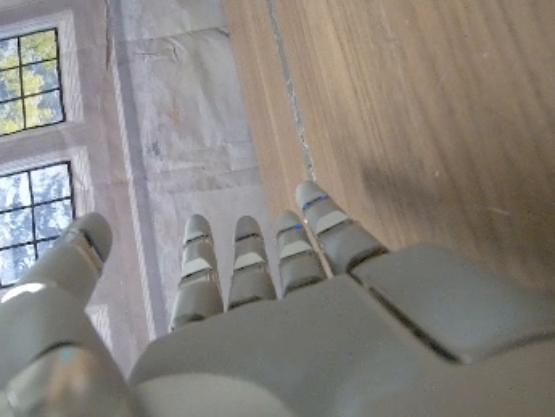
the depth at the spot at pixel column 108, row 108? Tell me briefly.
Around 54.3 centimetres.
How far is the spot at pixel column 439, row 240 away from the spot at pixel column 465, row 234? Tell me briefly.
Approximately 1.7 centimetres.
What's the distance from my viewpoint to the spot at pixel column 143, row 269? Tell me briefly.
Somewhere near 51.3 centimetres.
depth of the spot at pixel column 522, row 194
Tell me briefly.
It's roughly 12.8 centimetres from the lens.
